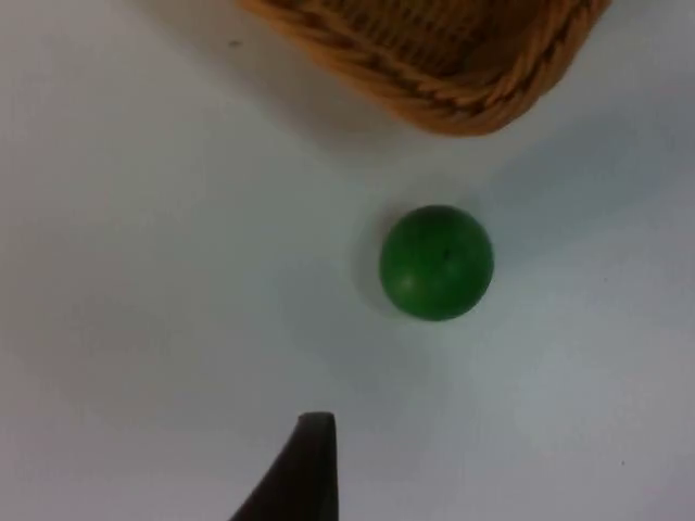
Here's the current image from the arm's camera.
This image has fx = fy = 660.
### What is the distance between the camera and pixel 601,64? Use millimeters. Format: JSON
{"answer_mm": 278}

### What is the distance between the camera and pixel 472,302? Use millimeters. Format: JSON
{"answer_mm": 238}

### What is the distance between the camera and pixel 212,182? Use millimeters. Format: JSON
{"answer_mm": 266}

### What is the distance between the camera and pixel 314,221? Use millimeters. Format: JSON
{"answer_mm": 267}

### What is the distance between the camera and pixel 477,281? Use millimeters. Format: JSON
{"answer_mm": 235}

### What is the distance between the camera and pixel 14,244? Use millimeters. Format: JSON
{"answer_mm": 261}

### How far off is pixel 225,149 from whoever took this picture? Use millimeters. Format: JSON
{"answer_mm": 268}

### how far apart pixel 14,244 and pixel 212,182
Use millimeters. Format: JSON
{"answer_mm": 79}

